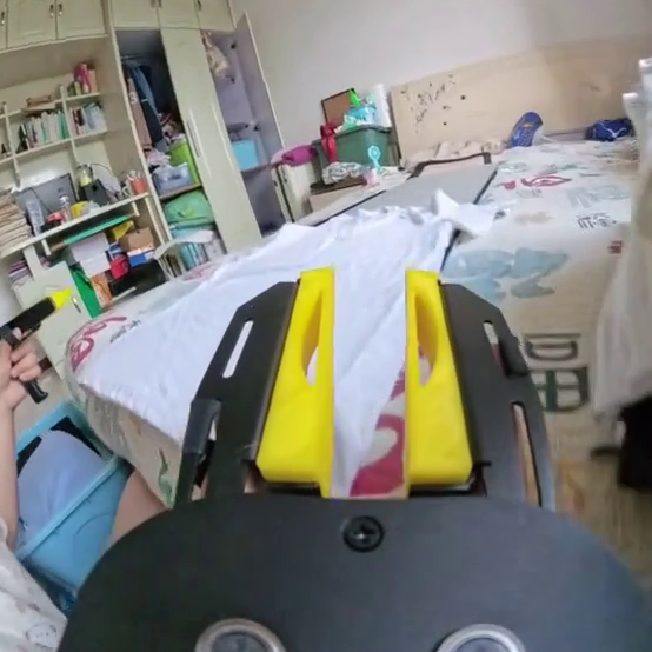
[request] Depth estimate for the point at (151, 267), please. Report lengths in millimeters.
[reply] 3150 mm.
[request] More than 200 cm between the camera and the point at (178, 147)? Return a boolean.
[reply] True
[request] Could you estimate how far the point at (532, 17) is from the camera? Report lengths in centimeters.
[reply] 167.6 cm.
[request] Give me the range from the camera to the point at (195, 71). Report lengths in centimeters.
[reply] 300.5 cm.
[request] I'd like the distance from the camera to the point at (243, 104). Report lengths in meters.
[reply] 3.710 m.
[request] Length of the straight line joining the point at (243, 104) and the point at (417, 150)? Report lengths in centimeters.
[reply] 249.9 cm.
